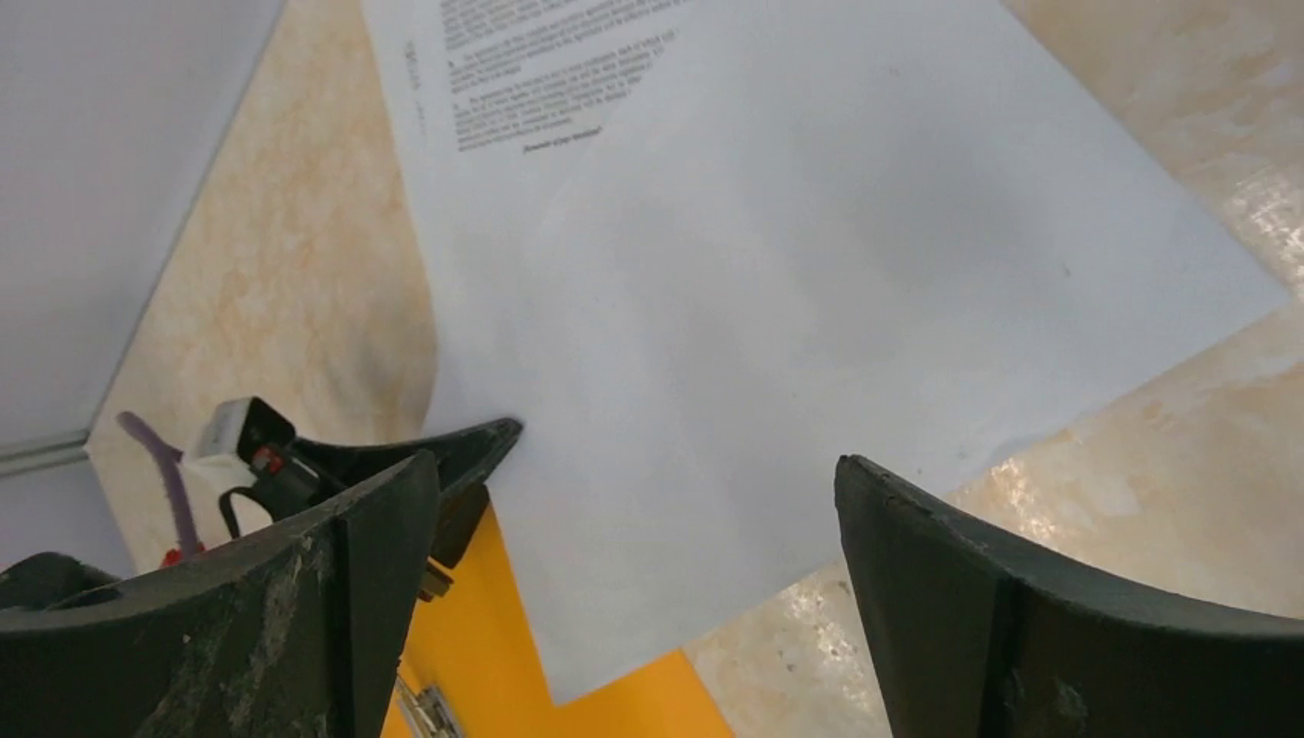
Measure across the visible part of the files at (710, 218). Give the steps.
True size: about 33.0 cm
Opposite edges: (440, 368), (1034, 40)
Size in the image = sqrt((1034 - 440)^2 + (368 - 40)^2) = 679 px
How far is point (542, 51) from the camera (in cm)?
32.4
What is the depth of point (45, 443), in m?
0.779
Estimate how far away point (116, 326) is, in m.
0.648
